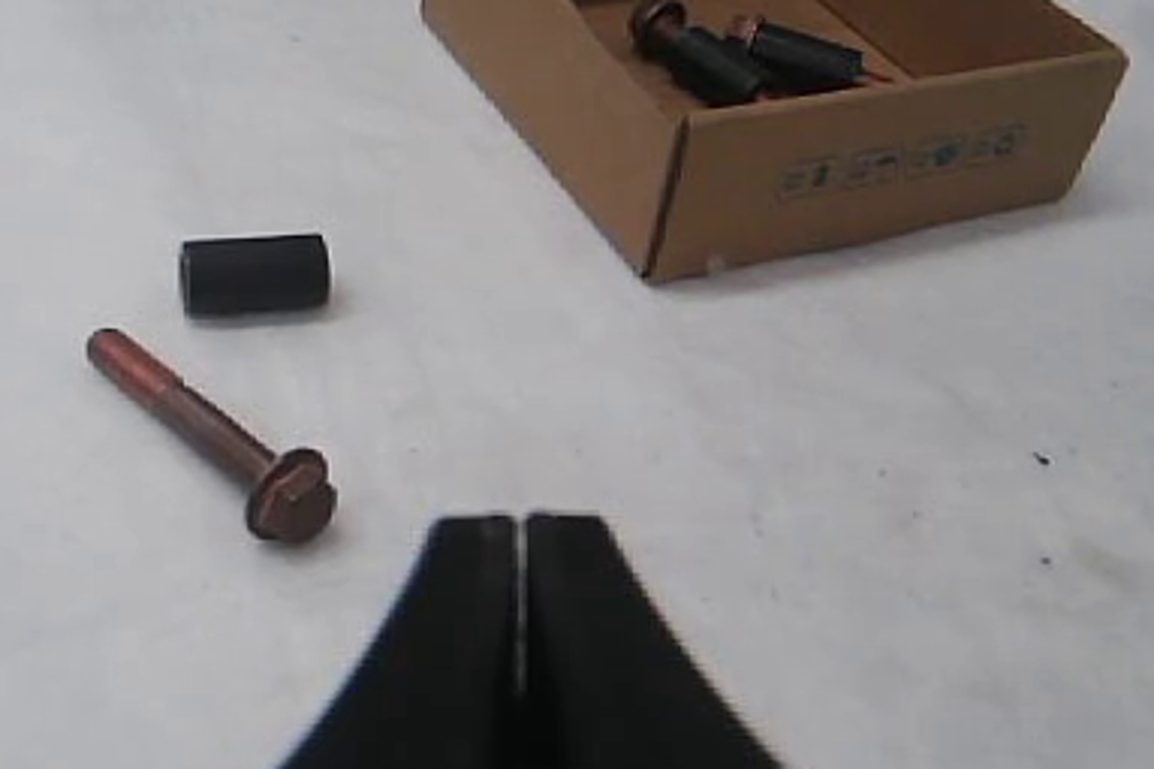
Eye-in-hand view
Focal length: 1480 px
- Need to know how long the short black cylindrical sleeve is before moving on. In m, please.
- About 0.034 m
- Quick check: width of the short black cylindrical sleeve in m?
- About 0.018 m
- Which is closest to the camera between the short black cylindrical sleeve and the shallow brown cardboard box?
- The short black cylindrical sleeve
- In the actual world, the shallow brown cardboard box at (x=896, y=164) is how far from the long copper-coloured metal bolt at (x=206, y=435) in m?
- About 0.198 m
